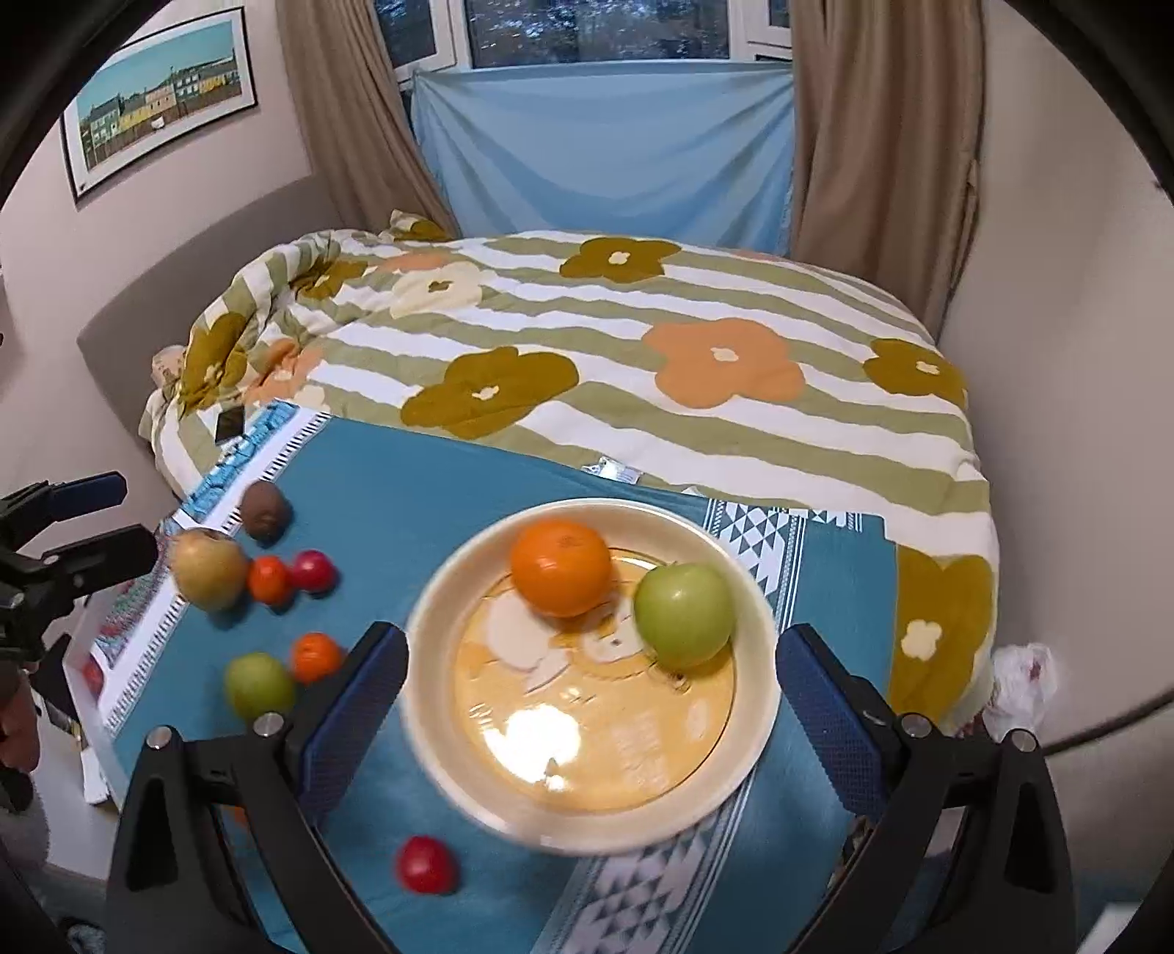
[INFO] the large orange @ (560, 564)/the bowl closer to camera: the large orange
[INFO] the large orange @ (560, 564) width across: 0.053m
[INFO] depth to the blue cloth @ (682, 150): 1.001m
